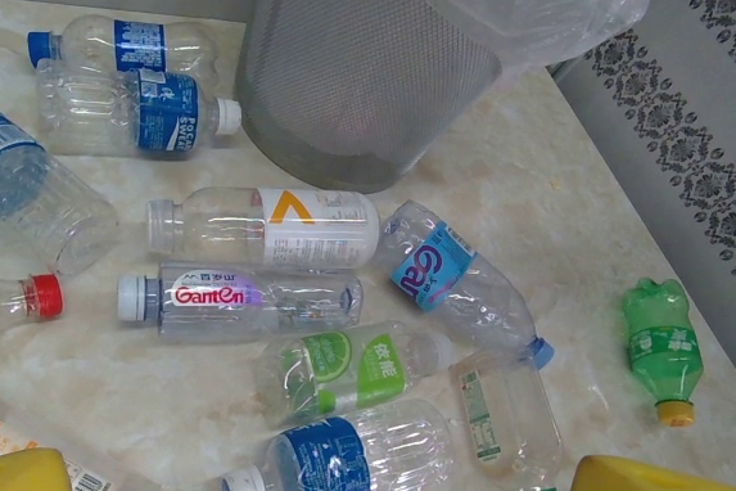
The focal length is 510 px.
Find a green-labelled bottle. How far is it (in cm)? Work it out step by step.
Location: (663, 346)
Opposite edges: (647, 279), (680, 425)
Size in pixels = √((680 − 647)² + (425 − 279)²) = 150 px
Real size ≈ 16.6 cm
Distance = focal length × real size / size in pixels = 510 × 16.6 / 150 = 56.4 cm
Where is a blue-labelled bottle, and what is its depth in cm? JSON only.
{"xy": [332, 468], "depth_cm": 32.0}
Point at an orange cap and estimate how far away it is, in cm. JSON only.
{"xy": [674, 411], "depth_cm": 49.4}
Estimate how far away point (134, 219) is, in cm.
41.6
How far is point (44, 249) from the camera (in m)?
0.336
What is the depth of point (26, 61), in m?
0.447
